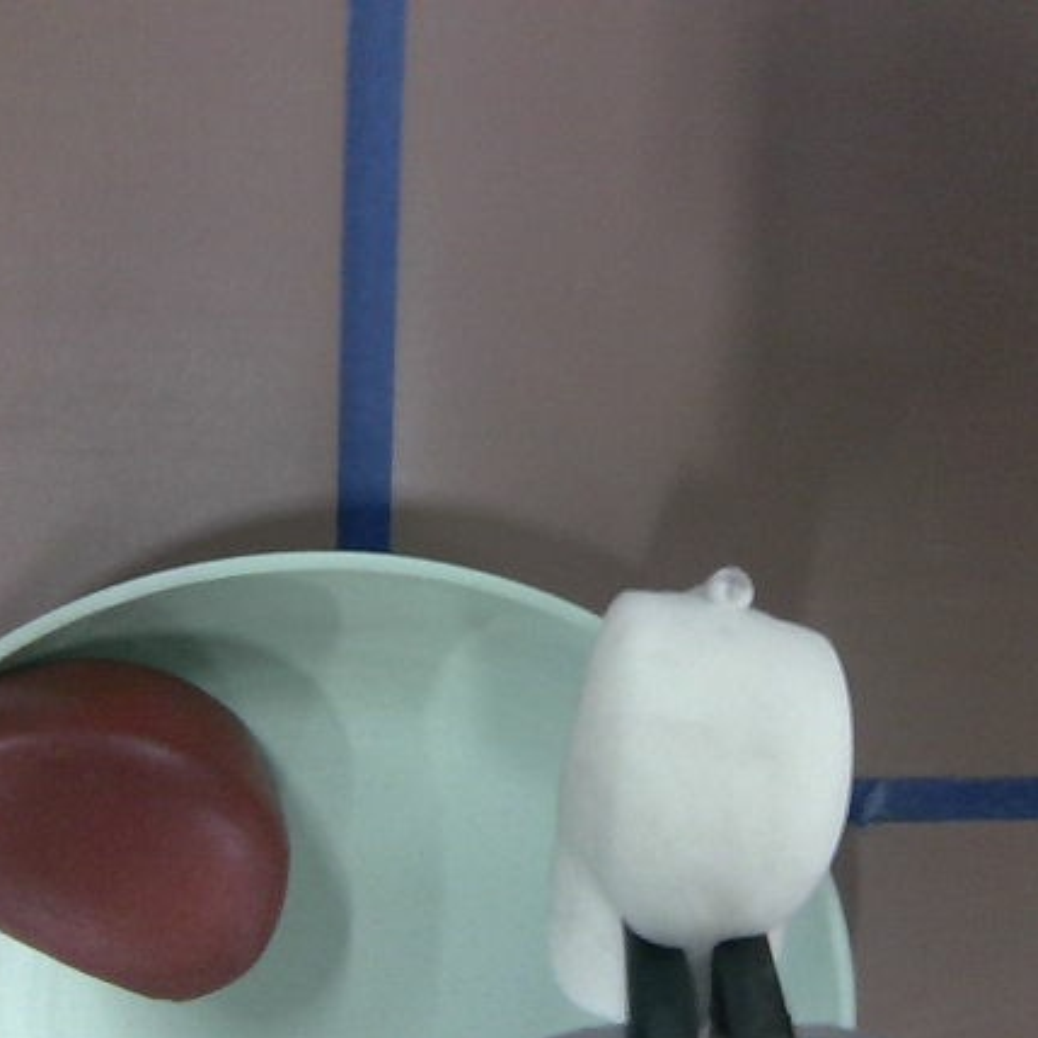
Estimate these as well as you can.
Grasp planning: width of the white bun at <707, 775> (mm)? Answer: approx. 40 mm
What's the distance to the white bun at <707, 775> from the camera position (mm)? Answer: approx. 150 mm
